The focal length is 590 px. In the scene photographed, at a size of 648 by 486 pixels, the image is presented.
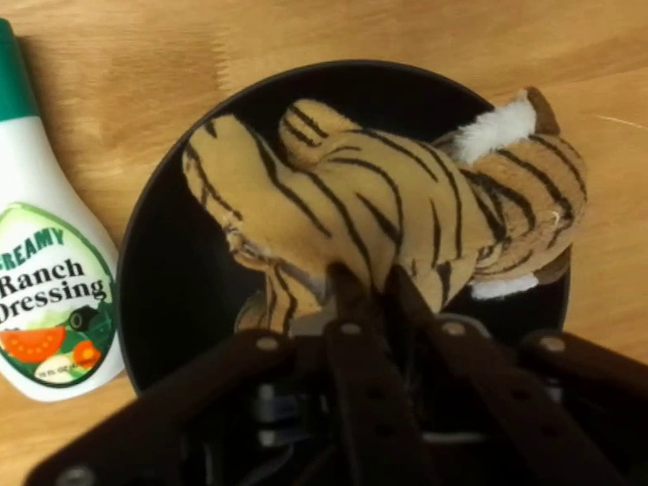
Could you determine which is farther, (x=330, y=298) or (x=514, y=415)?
(x=330, y=298)

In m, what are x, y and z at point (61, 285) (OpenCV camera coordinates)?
(-0.100, 0.016, 0.216)

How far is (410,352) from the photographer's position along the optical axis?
0.142 m

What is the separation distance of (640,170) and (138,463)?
299 millimetres

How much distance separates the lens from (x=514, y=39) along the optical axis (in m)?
0.284

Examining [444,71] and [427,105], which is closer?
[427,105]

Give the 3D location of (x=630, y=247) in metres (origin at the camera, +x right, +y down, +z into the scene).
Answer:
(0.154, 0.002, 0.320)

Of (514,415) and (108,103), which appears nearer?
(514,415)

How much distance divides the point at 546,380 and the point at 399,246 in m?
0.060

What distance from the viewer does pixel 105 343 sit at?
0.226m

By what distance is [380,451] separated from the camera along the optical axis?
0.277 ft

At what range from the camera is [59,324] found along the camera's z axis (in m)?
0.217

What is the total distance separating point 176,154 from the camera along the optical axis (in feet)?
0.637

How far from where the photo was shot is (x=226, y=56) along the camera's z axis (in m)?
0.254

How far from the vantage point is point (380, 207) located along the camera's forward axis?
0.170 metres

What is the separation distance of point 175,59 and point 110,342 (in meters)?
0.122

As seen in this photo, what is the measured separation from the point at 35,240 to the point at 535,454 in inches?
7.35

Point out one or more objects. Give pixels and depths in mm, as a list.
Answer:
- plushie (384,183): 174 mm
- bowl (179,294): 240 mm
- ranch dressing bottle (14,183): 208 mm
